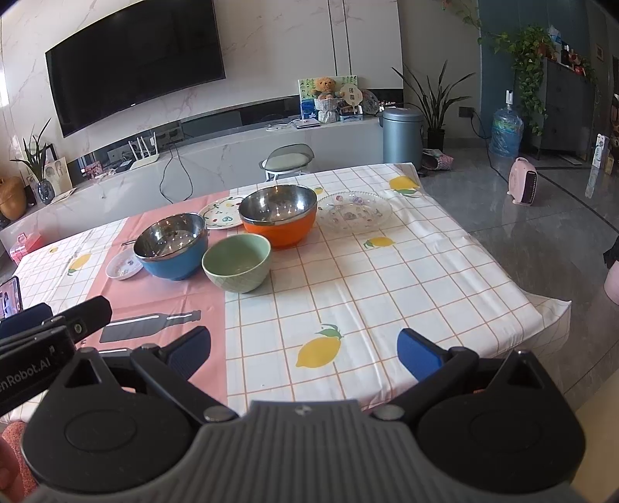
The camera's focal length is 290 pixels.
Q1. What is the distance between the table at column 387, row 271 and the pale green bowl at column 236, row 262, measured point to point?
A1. Approx. 21.5 centimetres

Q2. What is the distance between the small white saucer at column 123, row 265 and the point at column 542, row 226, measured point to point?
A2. Approx. 163.6 centimetres

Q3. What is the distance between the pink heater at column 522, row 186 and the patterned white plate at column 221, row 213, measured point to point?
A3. Approx. 144.7 centimetres

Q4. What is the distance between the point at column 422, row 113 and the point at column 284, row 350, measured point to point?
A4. Approx. 154.4 centimetres

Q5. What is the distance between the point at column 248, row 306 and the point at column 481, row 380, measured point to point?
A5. Approx. 32.2 centimetres

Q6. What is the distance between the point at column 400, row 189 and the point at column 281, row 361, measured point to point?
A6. Approx. 44.7 centimetres

